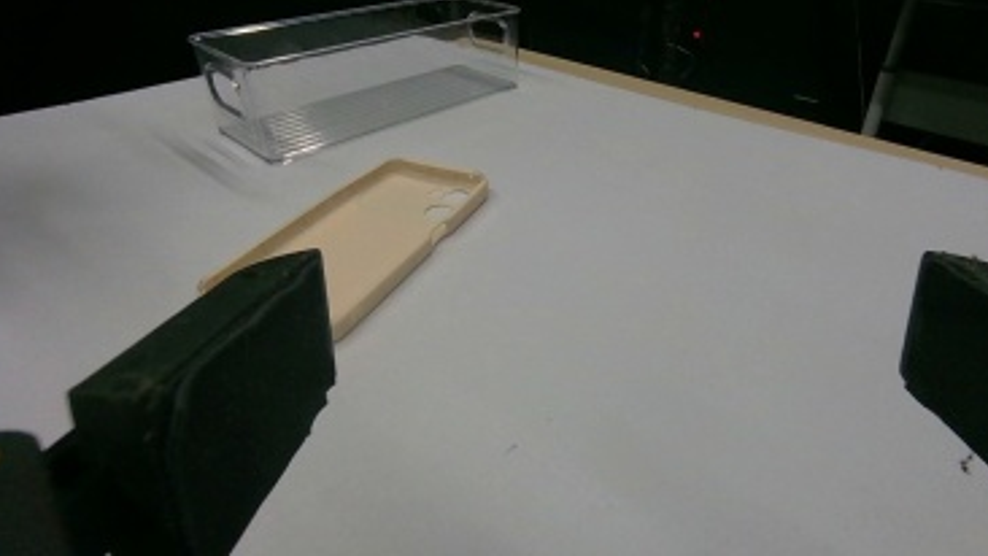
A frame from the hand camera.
1. Which half of the frame is the better place to drop a tool that must not touch the part of the tray located at column 319, row 76, left or right?
right
2. If this photo were rotated 180 degrees, which side would the tray located at column 319, row 76 be on, left or right?
right
